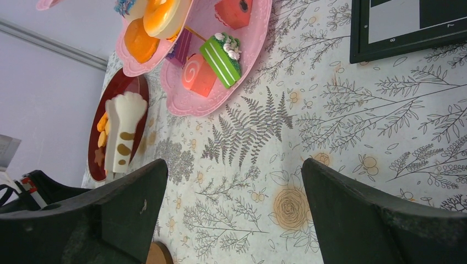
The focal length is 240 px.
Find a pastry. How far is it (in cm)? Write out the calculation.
Position in the image: (219, 49)
Edge pixels: (212, 36), (241, 76)
Span in the image = sqrt((241 - 212)^2 + (76 - 36)^2) = 49 px
Actual span: about 6.9 cm
Distance from the camera = focal length * actual span / span in the image = 240 * 6.9 / 49 = 33.8 cm
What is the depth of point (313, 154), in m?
0.241
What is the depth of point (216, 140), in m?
0.348
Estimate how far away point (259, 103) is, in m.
0.306
